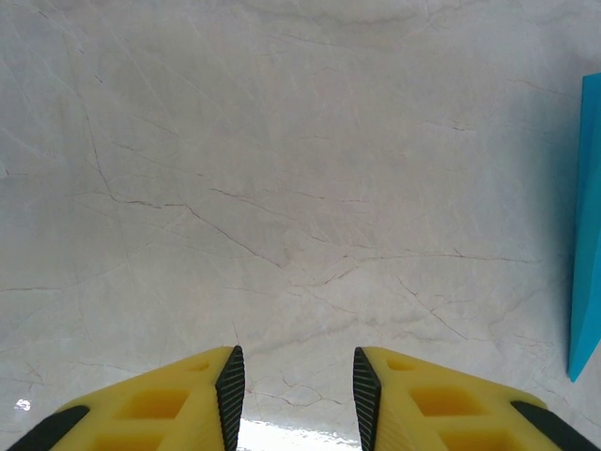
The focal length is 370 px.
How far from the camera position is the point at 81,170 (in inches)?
7.12

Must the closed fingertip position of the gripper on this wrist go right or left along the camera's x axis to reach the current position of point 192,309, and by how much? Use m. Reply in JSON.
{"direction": "left", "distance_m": 0.054}

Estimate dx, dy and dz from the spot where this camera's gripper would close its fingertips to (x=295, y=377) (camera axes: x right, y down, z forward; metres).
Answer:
(-0.001, 0.047, 0.107)

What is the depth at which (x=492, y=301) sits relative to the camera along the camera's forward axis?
0.232 m

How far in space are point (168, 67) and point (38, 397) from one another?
0.174 metres

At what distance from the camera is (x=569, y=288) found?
0.247 m

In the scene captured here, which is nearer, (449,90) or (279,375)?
(279,375)

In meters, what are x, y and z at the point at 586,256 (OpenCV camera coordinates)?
(0.180, 0.018, 0.225)

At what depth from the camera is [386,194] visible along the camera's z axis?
0.718ft

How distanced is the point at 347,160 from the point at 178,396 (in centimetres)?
16.9

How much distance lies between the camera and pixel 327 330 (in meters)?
0.206

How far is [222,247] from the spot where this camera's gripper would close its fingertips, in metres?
0.112

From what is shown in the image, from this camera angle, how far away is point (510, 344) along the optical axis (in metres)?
0.233

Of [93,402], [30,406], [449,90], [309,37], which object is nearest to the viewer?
[93,402]

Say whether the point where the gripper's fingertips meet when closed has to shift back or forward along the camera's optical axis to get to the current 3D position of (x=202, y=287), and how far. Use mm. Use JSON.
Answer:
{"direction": "forward", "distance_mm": 98}

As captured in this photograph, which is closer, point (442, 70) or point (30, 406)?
point (30, 406)

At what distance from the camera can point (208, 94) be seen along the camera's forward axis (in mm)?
198

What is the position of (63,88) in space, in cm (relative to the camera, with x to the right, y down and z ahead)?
(-11.5, -6.8, 18.1)

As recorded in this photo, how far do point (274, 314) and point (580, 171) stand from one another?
8.58 inches

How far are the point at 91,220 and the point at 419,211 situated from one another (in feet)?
0.593

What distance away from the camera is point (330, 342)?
0.206 m

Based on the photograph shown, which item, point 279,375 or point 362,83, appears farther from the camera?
point 362,83

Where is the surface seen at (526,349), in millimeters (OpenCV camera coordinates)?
(150, 79, 236)

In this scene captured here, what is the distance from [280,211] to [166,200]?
2.35 inches

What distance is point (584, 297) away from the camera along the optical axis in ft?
0.751

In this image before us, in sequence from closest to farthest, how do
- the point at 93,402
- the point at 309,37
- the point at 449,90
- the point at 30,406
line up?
the point at 93,402 < the point at 30,406 < the point at 309,37 < the point at 449,90

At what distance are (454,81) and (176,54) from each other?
6.69 inches
